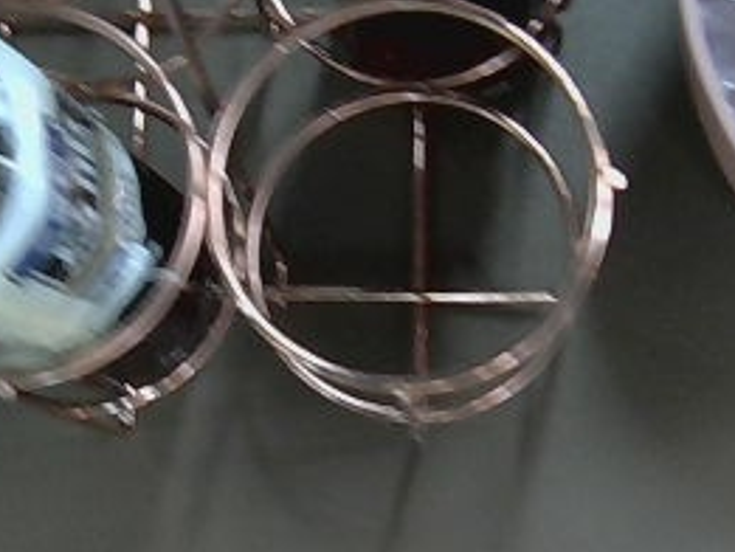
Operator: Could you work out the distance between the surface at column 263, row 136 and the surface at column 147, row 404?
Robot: 91 millimetres.
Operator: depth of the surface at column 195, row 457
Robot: 392 millimetres.
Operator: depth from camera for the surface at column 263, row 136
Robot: 413 millimetres.
